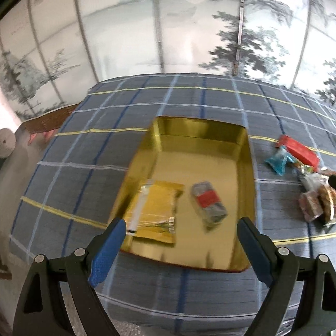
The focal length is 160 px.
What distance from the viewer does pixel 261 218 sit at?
0.206m

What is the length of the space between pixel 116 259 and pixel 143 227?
6.9 centimetres

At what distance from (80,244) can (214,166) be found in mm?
268

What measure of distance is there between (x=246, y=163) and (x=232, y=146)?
0.063 meters

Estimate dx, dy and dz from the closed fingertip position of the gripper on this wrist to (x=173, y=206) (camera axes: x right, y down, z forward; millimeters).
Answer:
(-4, 11, 85)

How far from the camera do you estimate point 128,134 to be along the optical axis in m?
0.346

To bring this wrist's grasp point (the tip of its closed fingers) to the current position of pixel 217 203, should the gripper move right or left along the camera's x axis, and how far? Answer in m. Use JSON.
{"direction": "right", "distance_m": 0.052}

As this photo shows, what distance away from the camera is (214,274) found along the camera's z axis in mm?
170

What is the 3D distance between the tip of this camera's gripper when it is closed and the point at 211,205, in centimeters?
7.7

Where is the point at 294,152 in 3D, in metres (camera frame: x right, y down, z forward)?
(0.262, -0.036, 0.256)

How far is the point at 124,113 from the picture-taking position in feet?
1.313

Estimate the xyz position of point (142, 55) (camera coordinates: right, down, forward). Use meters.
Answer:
(-0.188, -0.750, 0.867)

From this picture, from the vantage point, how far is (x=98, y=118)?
0.409 meters

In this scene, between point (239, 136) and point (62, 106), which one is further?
point (62, 106)

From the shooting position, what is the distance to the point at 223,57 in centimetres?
77.9

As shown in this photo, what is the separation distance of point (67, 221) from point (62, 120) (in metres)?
1.572

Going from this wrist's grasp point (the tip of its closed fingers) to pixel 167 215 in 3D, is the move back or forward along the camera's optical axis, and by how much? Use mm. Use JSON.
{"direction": "forward", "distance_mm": 76}

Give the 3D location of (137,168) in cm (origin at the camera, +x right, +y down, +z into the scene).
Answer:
(-4.9, 0.0, 24.8)

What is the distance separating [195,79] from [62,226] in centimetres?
57.0

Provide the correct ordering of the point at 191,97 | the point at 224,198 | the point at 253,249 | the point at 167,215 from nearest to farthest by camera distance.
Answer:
the point at 253,249
the point at 167,215
the point at 224,198
the point at 191,97

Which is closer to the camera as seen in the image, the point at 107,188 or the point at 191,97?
the point at 107,188

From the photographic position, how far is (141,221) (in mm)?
202

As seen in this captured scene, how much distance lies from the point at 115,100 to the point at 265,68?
974mm

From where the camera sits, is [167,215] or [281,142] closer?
[167,215]

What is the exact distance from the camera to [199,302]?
5.76 inches

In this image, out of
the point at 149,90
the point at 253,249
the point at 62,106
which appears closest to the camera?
the point at 253,249

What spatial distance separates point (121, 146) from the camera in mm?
325
